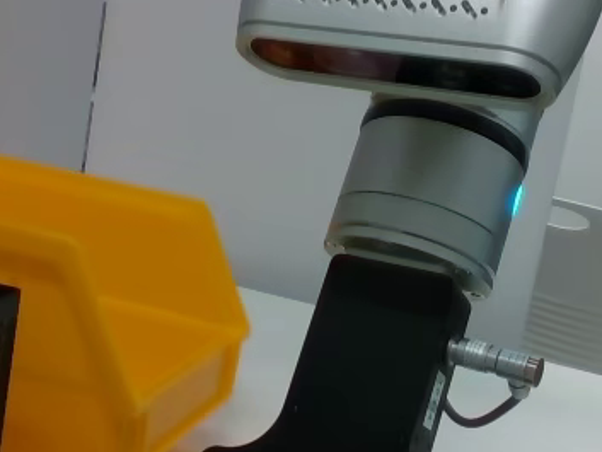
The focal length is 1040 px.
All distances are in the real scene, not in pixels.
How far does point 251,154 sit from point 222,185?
0.04m

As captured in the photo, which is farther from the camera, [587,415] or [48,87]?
[48,87]

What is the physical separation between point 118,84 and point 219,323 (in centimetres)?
42.6

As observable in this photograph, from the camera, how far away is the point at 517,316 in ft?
2.87

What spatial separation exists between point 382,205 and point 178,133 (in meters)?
0.61

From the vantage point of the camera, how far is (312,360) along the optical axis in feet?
0.99

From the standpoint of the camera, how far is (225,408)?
58.8 centimetres

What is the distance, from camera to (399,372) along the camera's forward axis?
0.29m

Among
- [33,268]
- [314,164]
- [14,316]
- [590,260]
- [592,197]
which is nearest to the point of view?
[14,316]

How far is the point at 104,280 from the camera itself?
54.1cm

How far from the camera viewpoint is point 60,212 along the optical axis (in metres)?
0.55

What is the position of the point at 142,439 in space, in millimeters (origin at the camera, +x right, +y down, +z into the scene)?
(-64, 86, 418)

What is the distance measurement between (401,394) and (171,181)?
63.9 cm

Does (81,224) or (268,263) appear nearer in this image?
(81,224)

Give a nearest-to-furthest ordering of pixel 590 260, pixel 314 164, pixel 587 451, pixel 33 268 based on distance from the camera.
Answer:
1. pixel 33 268
2. pixel 587 451
3. pixel 314 164
4. pixel 590 260

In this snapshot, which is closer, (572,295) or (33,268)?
(33,268)

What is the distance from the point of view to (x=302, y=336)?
749 mm

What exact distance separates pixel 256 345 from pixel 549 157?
0.31 metres

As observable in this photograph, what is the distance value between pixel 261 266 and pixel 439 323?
0.61 m

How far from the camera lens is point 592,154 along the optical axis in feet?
8.64

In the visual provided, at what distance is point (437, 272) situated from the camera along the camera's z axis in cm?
30.4

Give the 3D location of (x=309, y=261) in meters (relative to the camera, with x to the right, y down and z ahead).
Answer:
(0.007, 0.031, 0.900)

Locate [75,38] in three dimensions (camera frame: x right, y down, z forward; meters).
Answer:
(-0.185, -0.154, 0.856)
